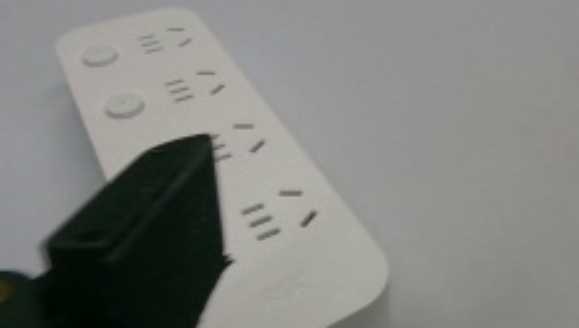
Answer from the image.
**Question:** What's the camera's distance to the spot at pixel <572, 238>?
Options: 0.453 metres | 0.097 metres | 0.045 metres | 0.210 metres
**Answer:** 0.210 metres

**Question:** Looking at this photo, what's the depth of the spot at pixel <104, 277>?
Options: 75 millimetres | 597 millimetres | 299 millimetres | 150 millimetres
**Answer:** 75 millimetres

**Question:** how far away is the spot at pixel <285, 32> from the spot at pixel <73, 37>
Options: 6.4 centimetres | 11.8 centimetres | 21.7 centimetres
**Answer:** 11.8 centimetres

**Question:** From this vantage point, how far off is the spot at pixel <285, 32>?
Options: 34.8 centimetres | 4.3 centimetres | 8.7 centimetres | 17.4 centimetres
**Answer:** 34.8 centimetres

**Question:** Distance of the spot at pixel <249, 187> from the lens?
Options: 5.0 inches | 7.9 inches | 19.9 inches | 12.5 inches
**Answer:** 7.9 inches

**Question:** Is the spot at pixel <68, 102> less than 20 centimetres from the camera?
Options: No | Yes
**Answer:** No

